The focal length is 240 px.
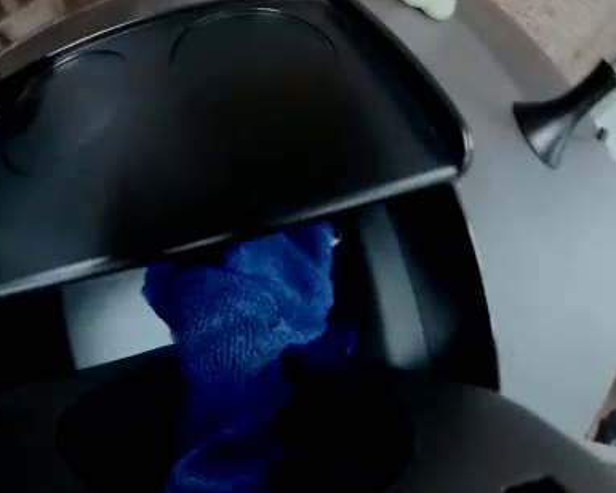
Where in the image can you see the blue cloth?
[240,308]

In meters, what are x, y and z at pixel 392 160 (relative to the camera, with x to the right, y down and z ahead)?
(0.032, -0.031, 0.089)

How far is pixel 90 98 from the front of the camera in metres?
0.065

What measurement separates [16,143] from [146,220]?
0.090m

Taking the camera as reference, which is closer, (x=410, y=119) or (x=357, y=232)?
(x=410, y=119)

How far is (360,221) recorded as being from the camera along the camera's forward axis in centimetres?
16.6

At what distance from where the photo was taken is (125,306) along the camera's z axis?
12.0 centimetres

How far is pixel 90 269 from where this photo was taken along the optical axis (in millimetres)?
56

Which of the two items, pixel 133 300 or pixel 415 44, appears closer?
pixel 133 300

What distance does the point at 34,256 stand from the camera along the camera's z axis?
0.050m

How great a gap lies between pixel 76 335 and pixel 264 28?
21.8 centimetres

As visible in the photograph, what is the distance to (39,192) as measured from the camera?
0.053 meters

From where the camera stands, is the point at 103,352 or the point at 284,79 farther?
the point at 103,352

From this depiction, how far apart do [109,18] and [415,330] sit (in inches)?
18.96

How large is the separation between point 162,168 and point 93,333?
128 mm

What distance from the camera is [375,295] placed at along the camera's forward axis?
0.160 m

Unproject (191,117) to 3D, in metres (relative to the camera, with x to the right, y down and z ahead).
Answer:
(-0.041, -0.048, 0.074)

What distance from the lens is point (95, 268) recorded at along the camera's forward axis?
2.24 inches
